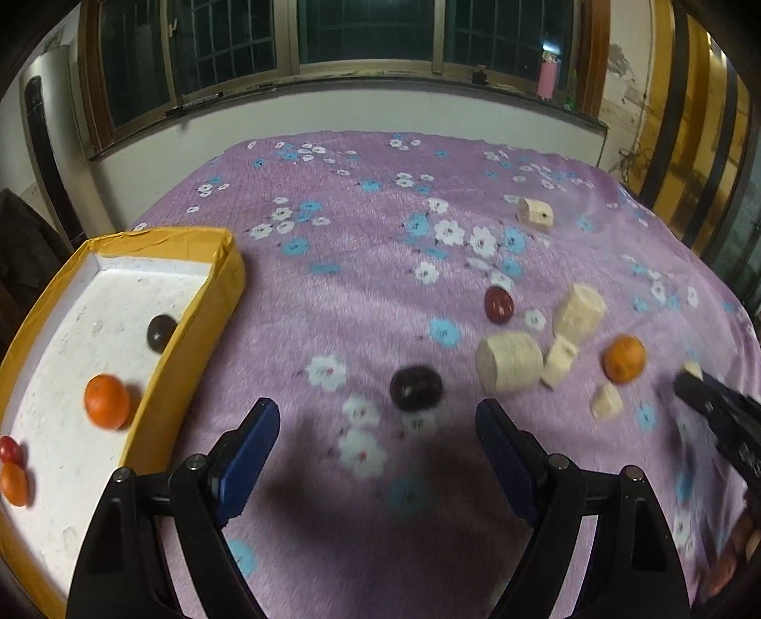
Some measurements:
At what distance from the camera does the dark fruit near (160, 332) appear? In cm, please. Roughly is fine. 15 centimeters
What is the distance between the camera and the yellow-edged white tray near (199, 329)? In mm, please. 139 millimeters
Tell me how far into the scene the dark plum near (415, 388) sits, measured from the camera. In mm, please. 131 millimeters
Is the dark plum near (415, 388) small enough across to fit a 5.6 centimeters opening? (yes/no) yes
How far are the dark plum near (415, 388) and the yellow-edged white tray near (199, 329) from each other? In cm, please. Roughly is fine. 12 centimeters
